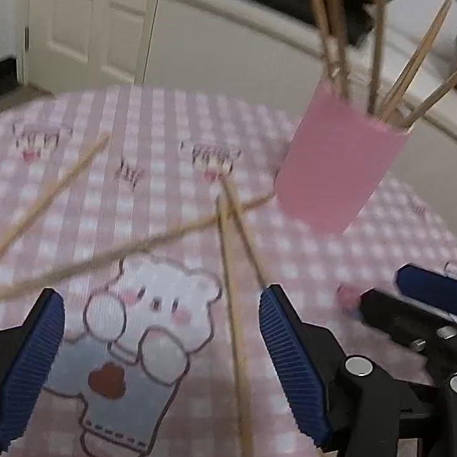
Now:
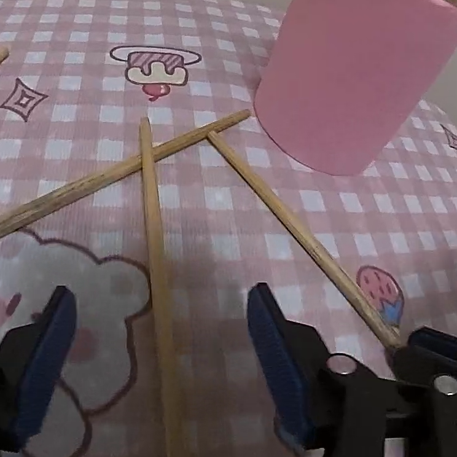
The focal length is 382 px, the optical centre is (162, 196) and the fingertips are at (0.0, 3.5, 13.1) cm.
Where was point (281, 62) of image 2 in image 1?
[293, 162]
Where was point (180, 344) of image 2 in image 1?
[238, 317]
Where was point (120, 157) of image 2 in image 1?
[196, 215]
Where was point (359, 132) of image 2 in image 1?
[340, 207]
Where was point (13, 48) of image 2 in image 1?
[113, 135]
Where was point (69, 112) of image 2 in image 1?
[160, 183]
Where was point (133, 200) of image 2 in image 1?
[206, 240]
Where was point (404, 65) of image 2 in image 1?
[365, 167]
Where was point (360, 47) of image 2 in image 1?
[339, 157]
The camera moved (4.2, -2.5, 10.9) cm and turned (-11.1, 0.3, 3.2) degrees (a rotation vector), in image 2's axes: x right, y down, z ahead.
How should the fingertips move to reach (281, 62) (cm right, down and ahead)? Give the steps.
Match in image 1: (293, 162)
Lens distortion: too large to triangulate
Depth by eye ≈ 17.3 cm
Right of the camera ≈ 5.8 cm
Down from the camera ≈ -6.6 cm
Offset = (right, down, depth) − fingertips = (5.8, -6.6, 17.3) − (0.0, 3.5, 13.1) = (5.8, -10.1, 4.2) cm
Between the fingers? no
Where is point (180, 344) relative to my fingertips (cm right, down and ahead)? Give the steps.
Match in image 1: (238, 317)
Lens distortion: small
Without the rotation = (238, 317) rotated by (11.1, -0.3, -3.2) degrees = (237, 235)
Shift in y = 235 − 344 = -109 px
Pixels from centre = 235 − 196 = 39 px
Depth = (focal length × move down − pixels from centre × move ahead) / shift = (382 × (-2.5) − 39 × 10.9) / (-109) = (-955 − 425.1) / (-109) = -1380.1 / (-109) = 12.7 cm
Right of the camera ≈ 0.6 cm
Down from the camera ≈ 5.2 cm
Offset = (right, down, depth) − fingertips = (0.6, 5.2, 12.7) − (0.0, 3.5, 13.1) = (0.6, 1.7, -0.4) cm
Between the fingers? maybe
